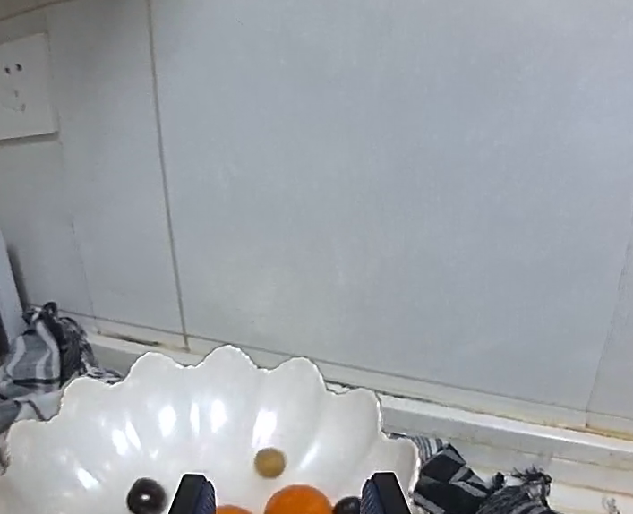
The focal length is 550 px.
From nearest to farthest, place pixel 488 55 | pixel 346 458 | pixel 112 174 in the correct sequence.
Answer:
1. pixel 488 55
2. pixel 346 458
3. pixel 112 174

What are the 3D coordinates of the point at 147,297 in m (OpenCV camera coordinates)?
(-0.150, 0.034, 0.475)

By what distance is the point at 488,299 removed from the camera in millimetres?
368

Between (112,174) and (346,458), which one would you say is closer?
(346,458)

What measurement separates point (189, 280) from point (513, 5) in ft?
1.058

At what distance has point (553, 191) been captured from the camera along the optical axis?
325mm

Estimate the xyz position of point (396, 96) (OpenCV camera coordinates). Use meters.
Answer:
(0.050, -0.103, 0.338)

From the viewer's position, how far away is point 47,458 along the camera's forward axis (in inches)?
13.43

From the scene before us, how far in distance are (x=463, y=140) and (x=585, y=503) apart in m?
0.284

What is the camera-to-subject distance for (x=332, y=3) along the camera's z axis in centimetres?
32.7

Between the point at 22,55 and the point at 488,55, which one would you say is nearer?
the point at 488,55

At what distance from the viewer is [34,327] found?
0.479m

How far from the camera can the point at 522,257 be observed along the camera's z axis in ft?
1.142

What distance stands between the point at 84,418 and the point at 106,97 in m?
0.253

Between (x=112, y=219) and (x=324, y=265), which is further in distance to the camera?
(x=112, y=219)

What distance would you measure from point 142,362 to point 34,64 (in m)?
0.275

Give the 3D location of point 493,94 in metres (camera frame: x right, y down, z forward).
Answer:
(0.108, -0.101, 0.316)

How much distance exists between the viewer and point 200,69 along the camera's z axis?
0.375m

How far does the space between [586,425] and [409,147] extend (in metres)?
0.246

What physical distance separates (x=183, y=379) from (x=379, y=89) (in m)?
0.263

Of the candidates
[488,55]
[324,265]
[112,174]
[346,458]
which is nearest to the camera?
[488,55]

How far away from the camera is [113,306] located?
494mm

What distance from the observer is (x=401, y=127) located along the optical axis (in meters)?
0.345
